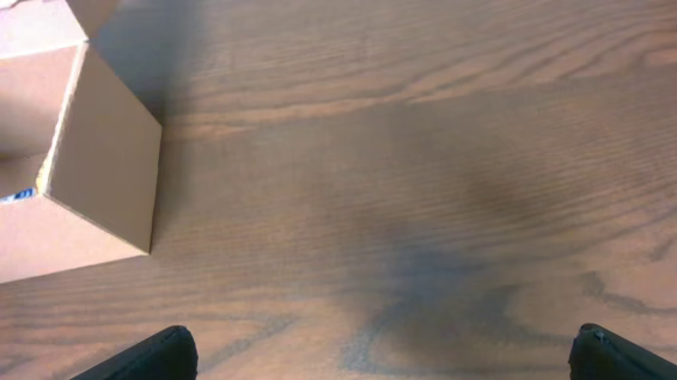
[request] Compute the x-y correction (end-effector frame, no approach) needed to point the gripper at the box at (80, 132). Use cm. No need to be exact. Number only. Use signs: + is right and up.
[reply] [-20, 1]
